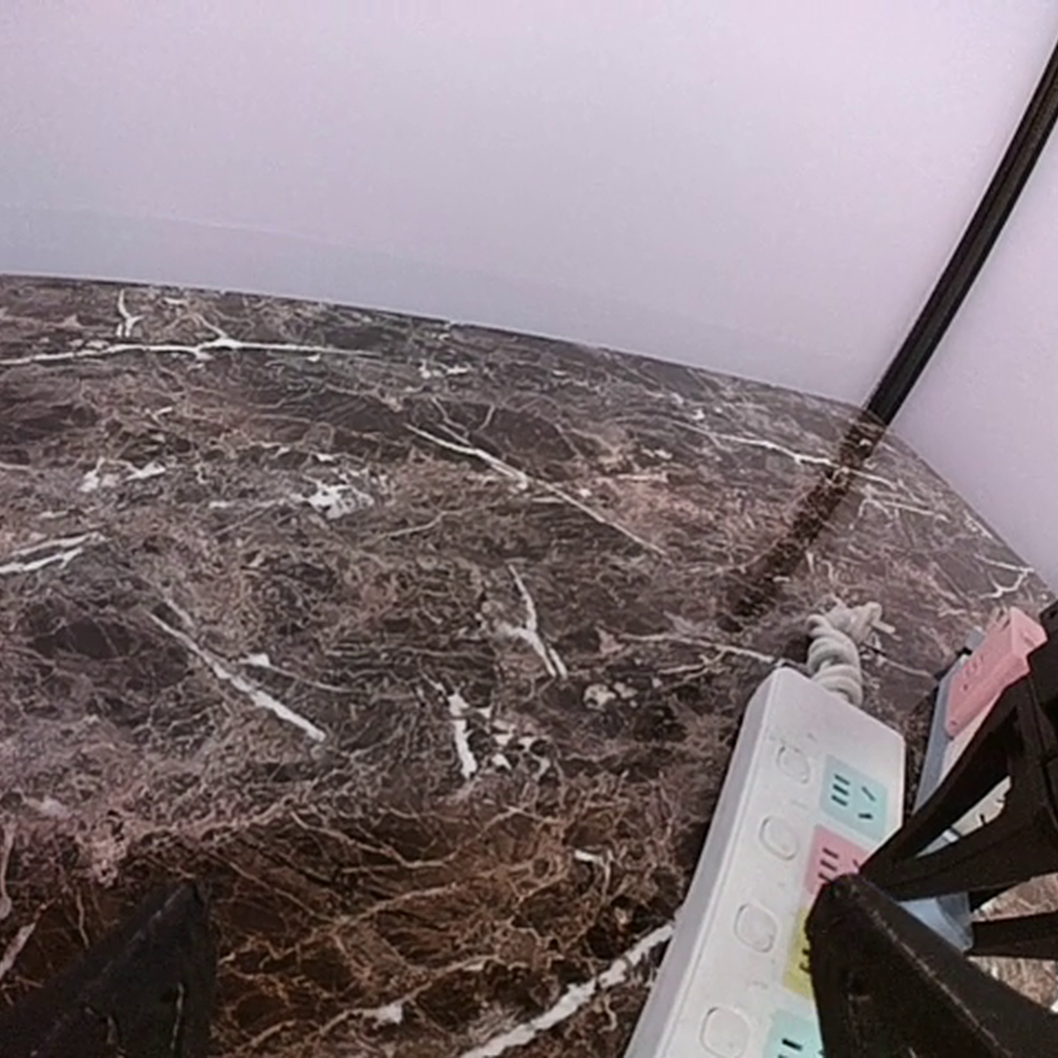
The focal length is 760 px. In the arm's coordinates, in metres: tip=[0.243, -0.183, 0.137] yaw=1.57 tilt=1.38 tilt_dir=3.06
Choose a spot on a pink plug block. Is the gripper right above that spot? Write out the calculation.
Pink plug block: at (995, 666)
Where the gripper would land: below the image
Gap right in the image ≈ 0.302 m
Gap up in the image ≈ 0.193 m
Image right, in the arm's axes = (cos(yaw), sin(yaw)) = (cos(1.57), sin(1.57)) = (0.001, 1.000)
Image up, in the arm's axes = (-sin(yaw), cos(yaw)) = (-1.000, 0.001)
Move = gap right × image right + gap up × image up = 0.302 × (0.001, 1.000) + 0.193 × (-1.000, 0.001) = (-0.193, 0.302) m
Goal = tip + move = (0.243, -0.183) + (-0.193, 0.302) = (0.050, 0.119) m
Distance to move = √((-0.193)² + 0.302²) = 0.358 m
Lined up (within 0.02 m)? 0.358 ≥ 0.02, so no
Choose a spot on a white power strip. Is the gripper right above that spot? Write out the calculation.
White power strip: at (814, 787)
Where the gripper would land: below the image
Gap right in the image ≈ 0.162 m
Gap up in the image ≈ 0.118 m
Image right, in the arm's axes = (cos(yaw), sin(yaw)) = (cos(1.57), sin(1.57)) = (0.001, 1.000)
Image up, in the arm's axes = (-sin(yaw), cos(yaw)) = (-1.000, 0.001)
Move = gap right × image right + gap up × image up = 0.162 × (0.001, 1.000) + 0.118 × (-1.000, 0.001) = (-0.118, 0.162) m
Goal = tip + move = (0.243, -0.183) + (-0.118, 0.162) = (0.125, -0.021) m
Distance to move = √((-0.118)² + 0.162²) = 0.200 m
Lined up (within 0.02 m)? 0.200 ≥ 0.02, so no
